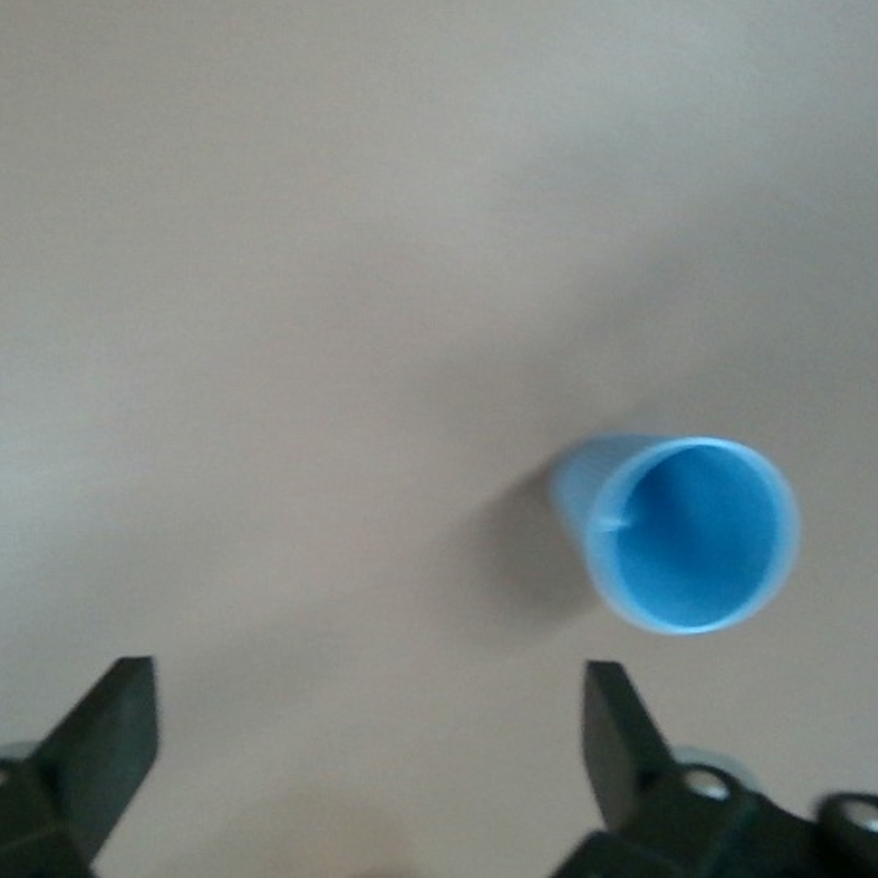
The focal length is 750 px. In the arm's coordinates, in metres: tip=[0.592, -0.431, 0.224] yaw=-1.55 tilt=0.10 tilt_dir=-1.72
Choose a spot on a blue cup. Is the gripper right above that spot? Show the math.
Blue cup: at (681, 524)
Going straight down, the gripper lands at: (355, 500)
Error right in the image ≈ 0.157 m
Error up in the image ≈ -0.007 m
Image right, in the arm's axes = (cos(yaw), sin(yaw)) = (cos(-1.55), sin(-1.55)) = (0.021, -1.000)
Image up, in the arm's axes = (-sin(yaw), cos(yaw)) = (1.000, 0.021)
Move = error right × image right + error up × image up = 0.157 × (0.021, -1.000) + (-0.007) × (1.000, 0.021) = (-0.004, -0.157) m
Target = tip + move = (0.592, -0.431) + (-0.004, -0.157) = (0.588, -0.588) m
Distance to move = √((-0.004)² + (-0.157)²) = 0.157 m
Lined up (within 0.02 m)? 0.157 ≥ 0.02, so no
